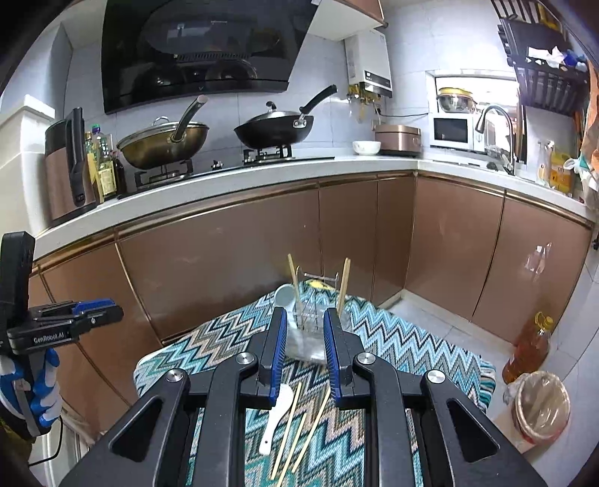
How far into the scene is the pale spoon at (283,296), counting from the camera?
A) 28.4 centimetres
B) 64.1 centimetres
C) 96.3 centimetres
D) 42.7 centimetres
D) 42.7 centimetres

Work out how far the white counter at (262,169) is from the camera's viewpoint.
A) 28.6 centimetres
B) 103.4 centimetres
C) 54.4 centimetres
C) 54.4 centimetres

Work out how far the white counter at (262,169) is from the zigzag-patterned table at (412,345).
A) 86.7 centimetres
B) 54.2 centimetres
B) 54.2 centimetres

Which is further off, the zigzag-patterned table at (412,345) or the white spoon at (277,416)?
A) the white spoon
B) the zigzag-patterned table
B) the zigzag-patterned table

